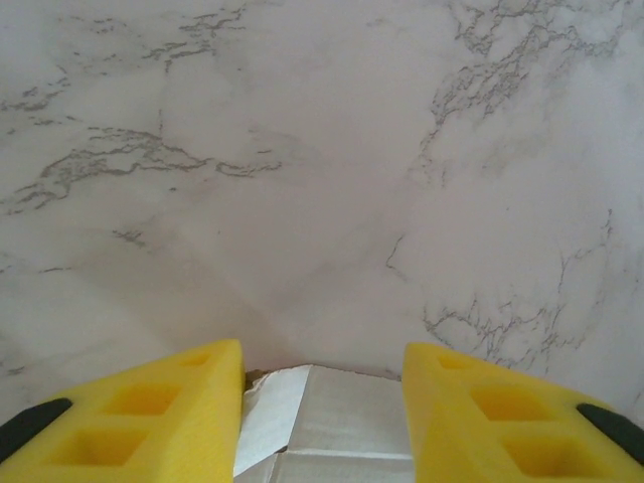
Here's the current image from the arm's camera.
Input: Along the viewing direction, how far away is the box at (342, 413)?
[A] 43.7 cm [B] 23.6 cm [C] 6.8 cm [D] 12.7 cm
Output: [D] 12.7 cm
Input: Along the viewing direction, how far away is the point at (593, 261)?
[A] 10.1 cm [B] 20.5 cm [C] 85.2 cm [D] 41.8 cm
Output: [B] 20.5 cm
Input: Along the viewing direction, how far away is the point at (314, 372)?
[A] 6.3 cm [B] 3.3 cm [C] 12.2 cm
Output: [C] 12.2 cm
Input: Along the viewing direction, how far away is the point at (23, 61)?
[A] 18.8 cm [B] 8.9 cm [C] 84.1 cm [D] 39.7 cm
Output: [B] 8.9 cm
